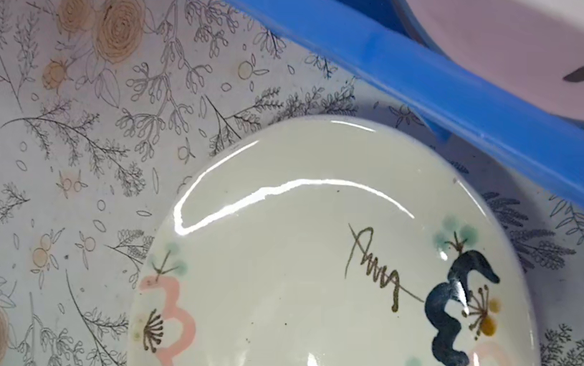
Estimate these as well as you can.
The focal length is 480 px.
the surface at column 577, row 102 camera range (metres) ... 0.156
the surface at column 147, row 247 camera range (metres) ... 0.291
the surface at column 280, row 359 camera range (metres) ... 0.231
